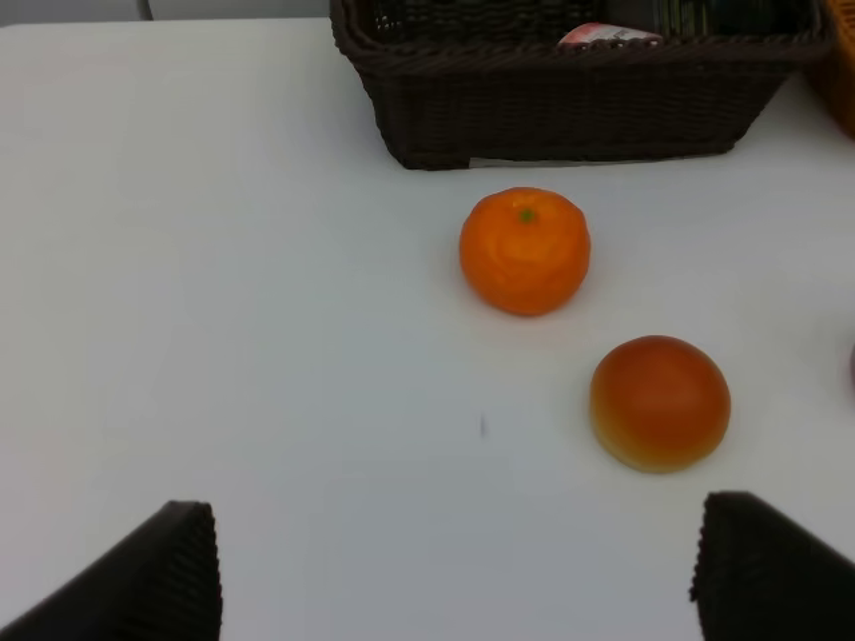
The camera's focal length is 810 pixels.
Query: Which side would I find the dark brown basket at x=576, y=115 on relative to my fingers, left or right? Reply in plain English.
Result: To line up with the dark brown basket at x=576, y=115, the gripper must shift right.
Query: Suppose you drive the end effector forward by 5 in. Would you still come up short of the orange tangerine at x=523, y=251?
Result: yep
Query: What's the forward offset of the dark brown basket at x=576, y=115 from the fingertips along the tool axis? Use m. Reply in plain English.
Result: Looking down the gripper's axis, the fingertips are behind the dark brown basket at x=576, y=115 by 0.376 m.
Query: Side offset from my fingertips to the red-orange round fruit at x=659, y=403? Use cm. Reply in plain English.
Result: I need to move sideways to line up with the red-orange round fruit at x=659, y=403, and the move is 9.6 cm right.
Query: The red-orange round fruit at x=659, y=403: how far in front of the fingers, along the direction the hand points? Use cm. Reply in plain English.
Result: For the fingertips to be even with the red-orange round fruit at x=659, y=403, the arm must advance 21.1 cm.
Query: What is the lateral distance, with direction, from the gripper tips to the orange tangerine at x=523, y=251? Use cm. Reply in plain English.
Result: In the left-right direction, the orange tangerine at x=523, y=251 is displaced from the claw by 4.3 cm right.
